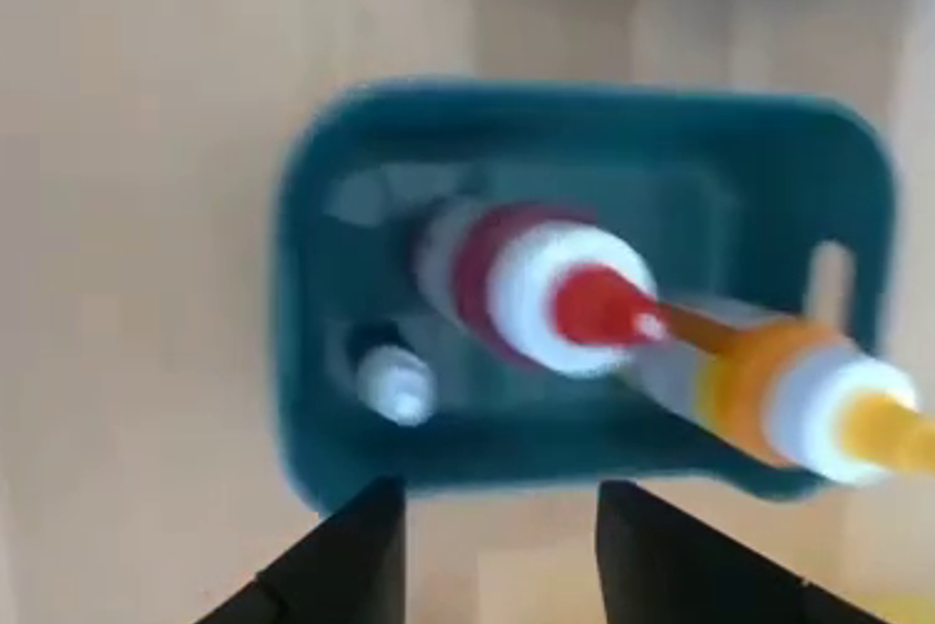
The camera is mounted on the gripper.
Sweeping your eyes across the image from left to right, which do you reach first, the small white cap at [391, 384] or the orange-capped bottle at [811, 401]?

The small white cap

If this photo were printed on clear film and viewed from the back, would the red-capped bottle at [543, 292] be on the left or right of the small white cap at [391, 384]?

Left

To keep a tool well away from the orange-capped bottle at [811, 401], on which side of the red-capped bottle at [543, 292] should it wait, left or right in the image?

Left

